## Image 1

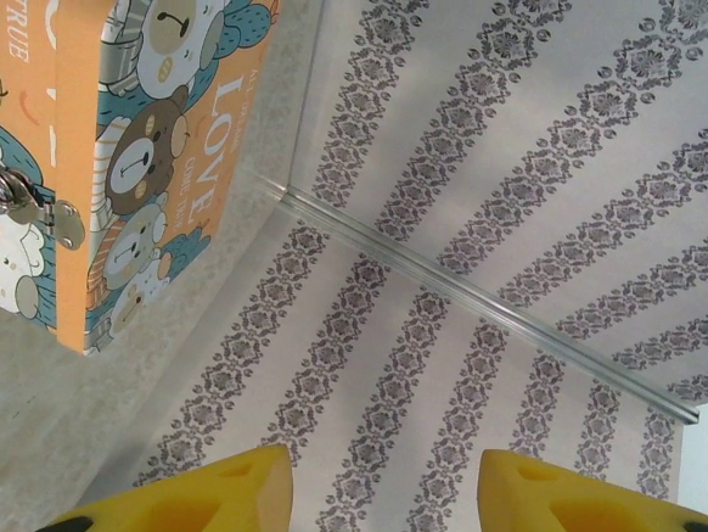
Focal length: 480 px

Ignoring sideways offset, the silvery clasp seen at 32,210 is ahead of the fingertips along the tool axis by 10.5 cm.
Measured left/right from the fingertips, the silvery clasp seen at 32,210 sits 13.3 cm left.
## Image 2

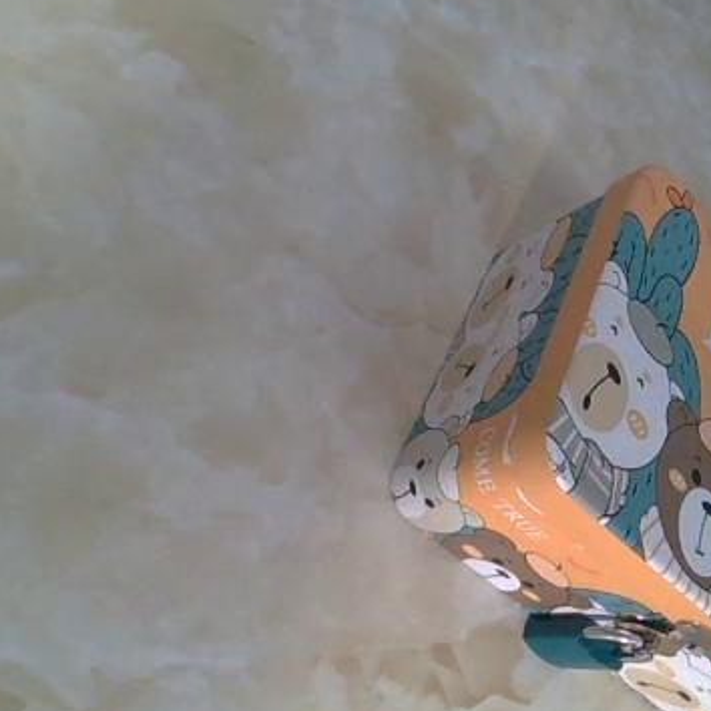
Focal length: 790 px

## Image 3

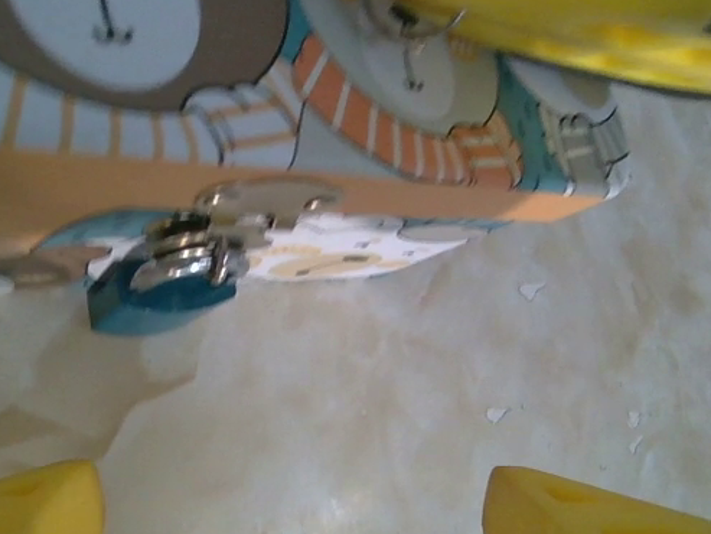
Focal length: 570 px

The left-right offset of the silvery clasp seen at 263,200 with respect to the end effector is 0.5 cm left.
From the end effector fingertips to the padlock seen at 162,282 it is 4.3 cm.
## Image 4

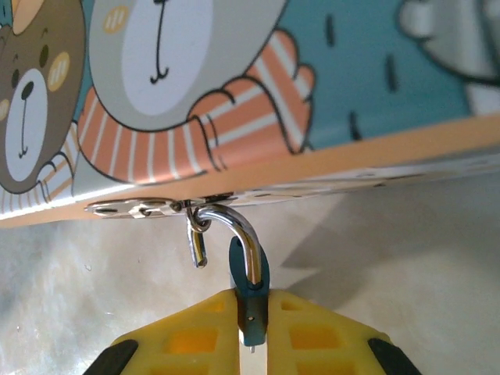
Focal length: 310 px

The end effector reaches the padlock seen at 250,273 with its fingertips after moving 0.1 cm left, 1.2 cm up and 0.1 cm forward.
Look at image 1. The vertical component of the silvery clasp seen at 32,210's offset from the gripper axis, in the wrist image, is 2.3 cm up.
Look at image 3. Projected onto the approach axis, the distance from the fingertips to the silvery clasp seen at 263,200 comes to 1.0 cm.
